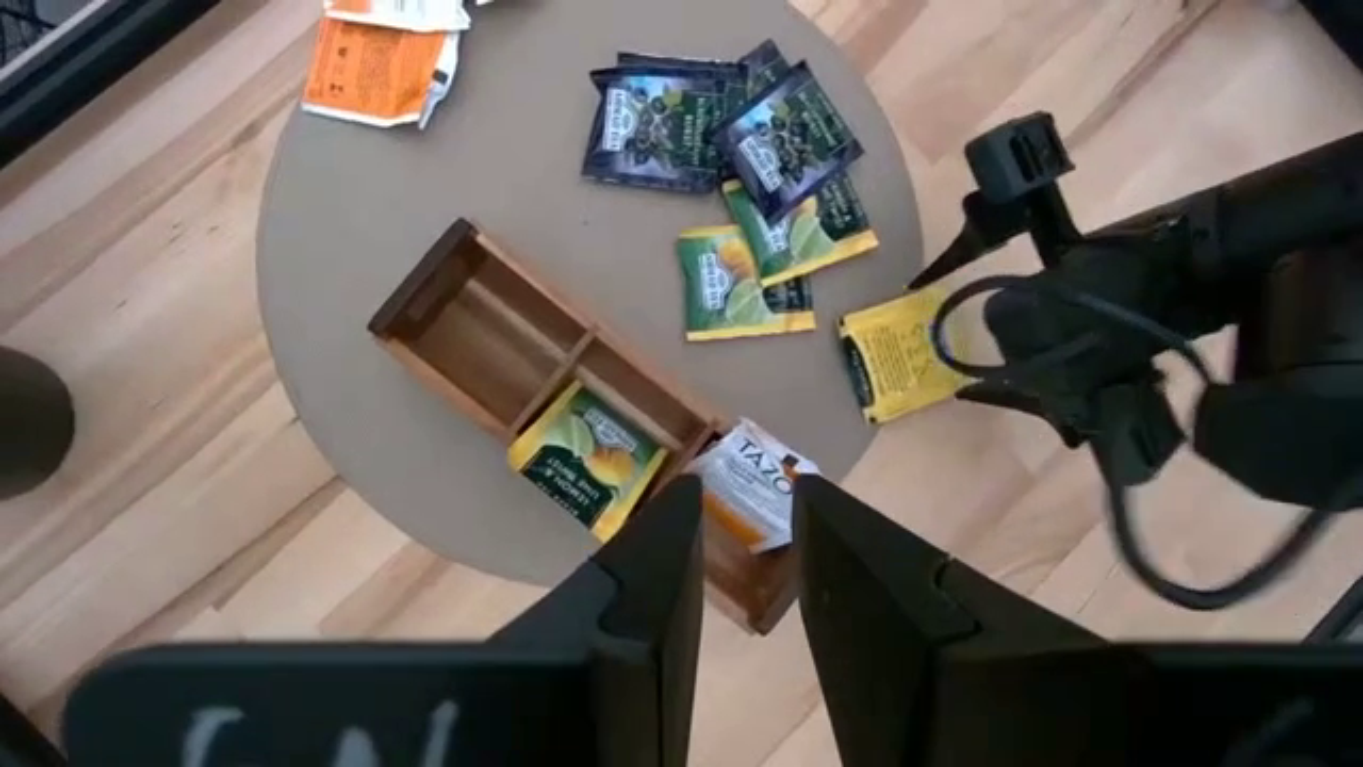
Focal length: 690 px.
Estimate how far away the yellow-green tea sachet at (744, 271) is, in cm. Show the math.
Physical size ≈ 6.1 cm
Edge pixels: (740, 230), (751, 336)
Size in the image = sqrt((751 - 740)^2 + (336 - 230)^2) = 107 px
Distance from the camera = focal length * physical size / size in the image = 690 * 6.1 / 107 = 39.3 cm
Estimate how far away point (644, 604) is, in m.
0.07
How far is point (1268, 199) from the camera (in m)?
0.25
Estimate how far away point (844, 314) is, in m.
0.41
